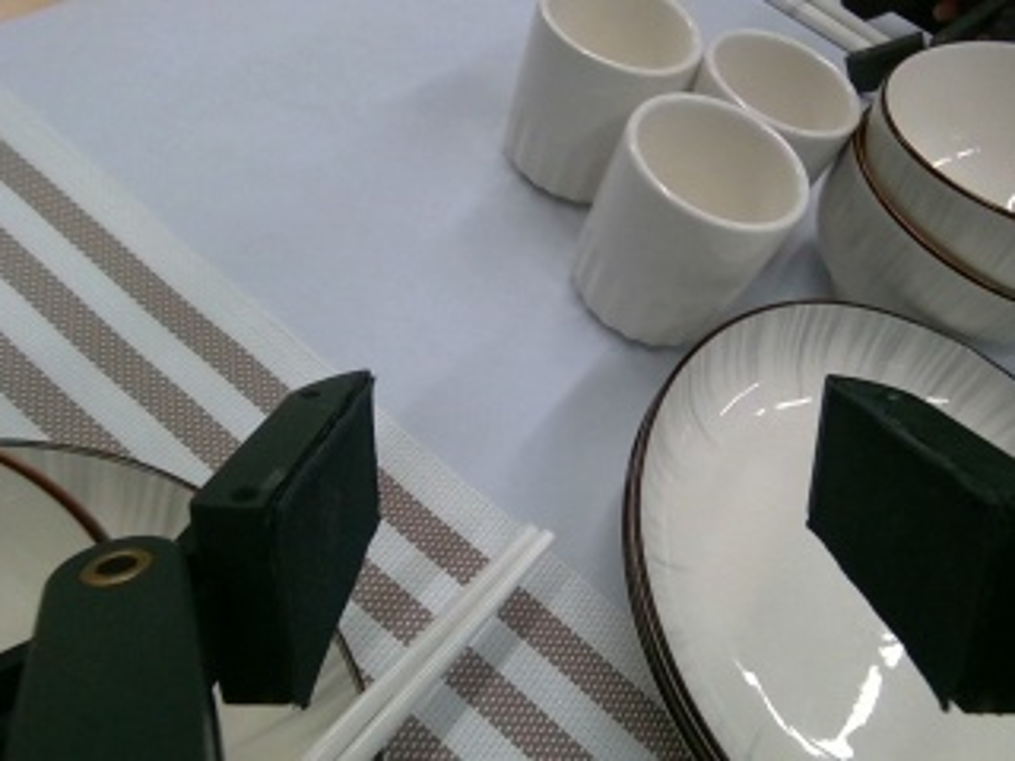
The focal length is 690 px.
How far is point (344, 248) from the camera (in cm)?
25.1
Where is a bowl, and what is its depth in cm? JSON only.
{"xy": [899, 274], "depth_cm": 24.2}
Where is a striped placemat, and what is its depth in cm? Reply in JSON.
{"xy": [58, 328], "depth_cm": 20.9}
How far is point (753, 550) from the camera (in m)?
0.214
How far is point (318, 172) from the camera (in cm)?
26.8
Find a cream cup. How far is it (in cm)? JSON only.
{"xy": [762, 71], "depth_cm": 27.8}
